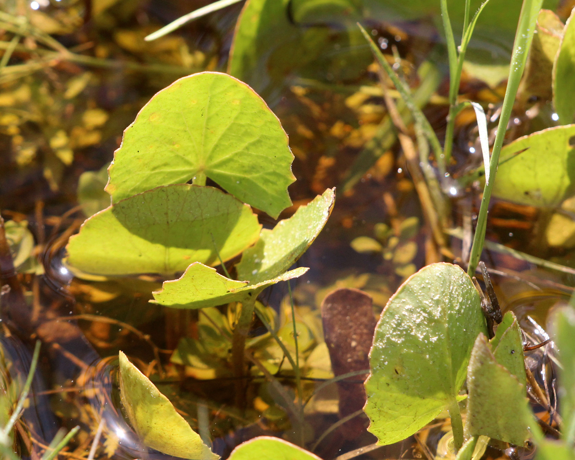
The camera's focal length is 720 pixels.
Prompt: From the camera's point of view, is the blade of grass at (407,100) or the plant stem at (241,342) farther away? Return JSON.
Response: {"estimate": "blade of grass"}

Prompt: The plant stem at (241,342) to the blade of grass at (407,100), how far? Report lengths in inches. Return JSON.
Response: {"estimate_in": 2.7}

